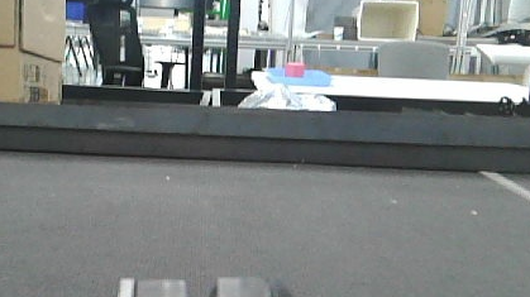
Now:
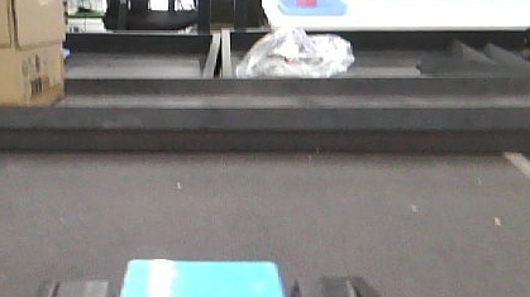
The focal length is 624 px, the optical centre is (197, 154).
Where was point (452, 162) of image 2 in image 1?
[431, 174]
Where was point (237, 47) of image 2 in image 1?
[226, 102]
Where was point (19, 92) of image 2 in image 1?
[18, 93]
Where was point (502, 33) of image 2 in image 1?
[479, 104]
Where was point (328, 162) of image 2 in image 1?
[312, 169]
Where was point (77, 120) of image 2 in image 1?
[73, 121]
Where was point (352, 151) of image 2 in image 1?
[336, 162]
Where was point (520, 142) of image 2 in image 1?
[496, 164]
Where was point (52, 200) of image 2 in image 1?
[43, 182]
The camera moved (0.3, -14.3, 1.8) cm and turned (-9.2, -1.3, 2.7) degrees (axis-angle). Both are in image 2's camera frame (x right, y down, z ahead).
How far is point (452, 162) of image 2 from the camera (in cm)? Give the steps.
In image 1: (431, 174)
Lens distortion: small
Corrected for the turn = (431, 174) rotated by (9.2, 1.3, -2.7) degrees = (448, 61)
Shift in y = 61 − 162 = -101 px
Pixels from centre = 61 − 154 = -93 px
Depth = (focal length × move down − pixels from centre × move ahead) ÷ shift = (624 × (-14.3) − (-93) × 1.8) ÷ (-101) = (-8923.2 − (-167.4)) ÷ (-101) = -8755.8 ÷ (-101) = 86.7 cm
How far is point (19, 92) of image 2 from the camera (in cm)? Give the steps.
In image 1: (18, 93)
Lens distortion: small
Corrected for the turn = (18, 93) rotated by (9.2, 1.3, -2.7) degrees = (23, -1)
Shift in y = -1 − 92 = -93 px
Pixels from centre = -1 − 154 = -155 px
Depth = (focal length × move down − pixels from centre × move ahead) ÷ shift = (624 × (-14.3) − (-155) × 1.8) ÷ (-93) = (-8923.2 − (-279)) ÷ (-93) = -8644.2 ÷ (-93) = 92.9 cm
